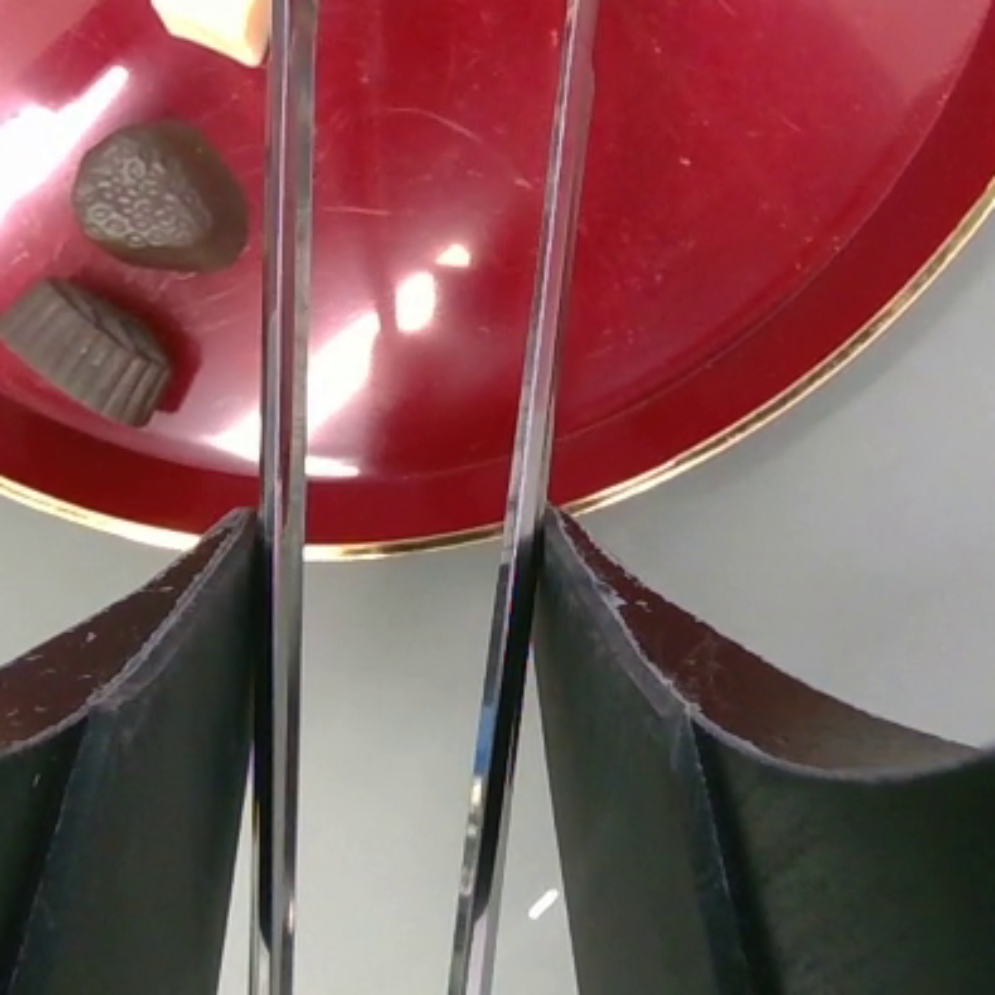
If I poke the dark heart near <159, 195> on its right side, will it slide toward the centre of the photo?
no
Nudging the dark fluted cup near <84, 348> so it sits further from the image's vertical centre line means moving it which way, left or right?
left
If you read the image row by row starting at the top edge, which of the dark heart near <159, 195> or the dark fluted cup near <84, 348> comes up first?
the dark heart
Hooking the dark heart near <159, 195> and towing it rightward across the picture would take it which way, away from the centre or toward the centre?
toward the centre
